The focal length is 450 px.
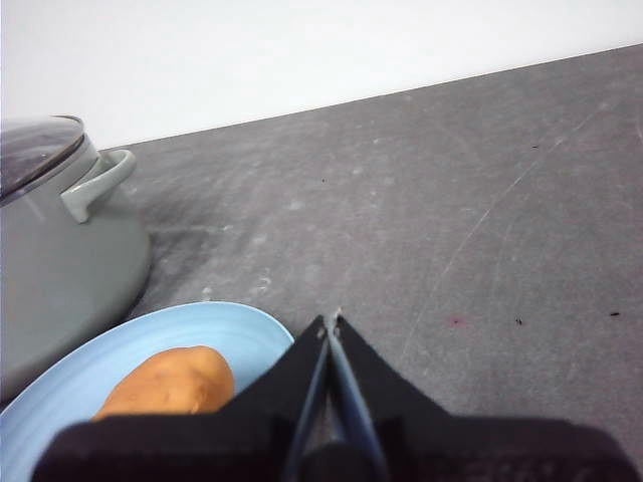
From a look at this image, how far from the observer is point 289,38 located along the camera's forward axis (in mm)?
700

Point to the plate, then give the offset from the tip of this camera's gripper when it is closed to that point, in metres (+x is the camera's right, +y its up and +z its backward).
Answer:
(200, 336), offset (-0.092, -0.044, -0.192)

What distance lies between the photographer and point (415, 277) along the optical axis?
333mm

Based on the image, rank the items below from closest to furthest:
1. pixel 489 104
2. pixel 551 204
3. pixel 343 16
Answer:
pixel 551 204
pixel 489 104
pixel 343 16

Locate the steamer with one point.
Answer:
[60, 262]

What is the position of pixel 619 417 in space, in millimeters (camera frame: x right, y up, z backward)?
(137, -84, -215)

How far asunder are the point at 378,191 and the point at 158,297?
0.231 meters

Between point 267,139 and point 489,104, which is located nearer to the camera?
point 489,104

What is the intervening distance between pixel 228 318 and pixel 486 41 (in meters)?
0.569

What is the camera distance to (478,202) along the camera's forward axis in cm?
39.4

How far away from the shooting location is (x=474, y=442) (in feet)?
0.177

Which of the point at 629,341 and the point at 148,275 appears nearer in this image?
the point at 629,341

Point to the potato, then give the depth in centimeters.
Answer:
(168, 381), 22.5 centimeters

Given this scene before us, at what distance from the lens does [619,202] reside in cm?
34.6

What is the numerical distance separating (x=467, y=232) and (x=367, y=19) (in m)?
0.444

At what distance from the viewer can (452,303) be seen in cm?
30.2

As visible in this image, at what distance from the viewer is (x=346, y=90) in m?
0.738

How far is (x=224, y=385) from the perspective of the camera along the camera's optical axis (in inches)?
9.47

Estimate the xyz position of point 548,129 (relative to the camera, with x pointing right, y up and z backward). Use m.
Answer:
(0.230, 0.117, -0.479)

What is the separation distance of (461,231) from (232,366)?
205mm
